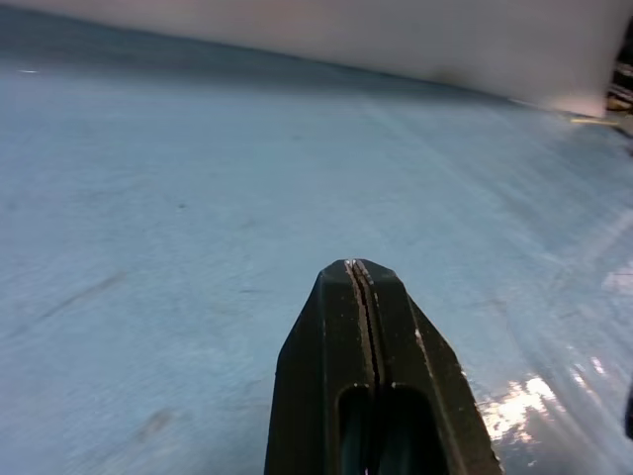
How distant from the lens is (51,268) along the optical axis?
0.540 ft

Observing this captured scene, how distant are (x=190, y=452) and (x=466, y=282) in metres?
0.196

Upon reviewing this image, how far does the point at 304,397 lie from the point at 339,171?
0.859ft

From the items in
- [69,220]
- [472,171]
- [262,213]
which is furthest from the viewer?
[472,171]

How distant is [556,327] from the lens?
10.10 inches

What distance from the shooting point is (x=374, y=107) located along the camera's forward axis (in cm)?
45.3

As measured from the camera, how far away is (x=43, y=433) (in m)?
0.121

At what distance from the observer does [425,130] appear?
1.500 feet

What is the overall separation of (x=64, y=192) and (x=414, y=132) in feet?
1.165

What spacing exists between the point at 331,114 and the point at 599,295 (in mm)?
285

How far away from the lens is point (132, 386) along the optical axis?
0.460 ft

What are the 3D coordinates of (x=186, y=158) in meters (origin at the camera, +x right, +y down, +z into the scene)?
(-0.083, -0.054, 0.254)

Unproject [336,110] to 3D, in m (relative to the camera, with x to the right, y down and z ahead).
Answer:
(0.023, -0.136, 0.406)

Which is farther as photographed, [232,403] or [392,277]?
[232,403]

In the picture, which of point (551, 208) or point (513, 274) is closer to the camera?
point (513, 274)

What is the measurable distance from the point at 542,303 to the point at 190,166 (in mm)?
257

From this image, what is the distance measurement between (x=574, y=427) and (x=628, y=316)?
15.9 centimetres

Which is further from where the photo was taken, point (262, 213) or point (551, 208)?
point (551, 208)

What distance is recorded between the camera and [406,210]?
0.300 metres

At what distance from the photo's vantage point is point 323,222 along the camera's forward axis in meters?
0.253

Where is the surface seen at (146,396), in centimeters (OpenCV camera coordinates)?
(-6.0, 5.6, 14.0)

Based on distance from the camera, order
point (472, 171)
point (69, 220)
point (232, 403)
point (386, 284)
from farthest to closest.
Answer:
point (472, 171) > point (69, 220) > point (232, 403) > point (386, 284)

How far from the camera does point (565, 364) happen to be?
231 millimetres
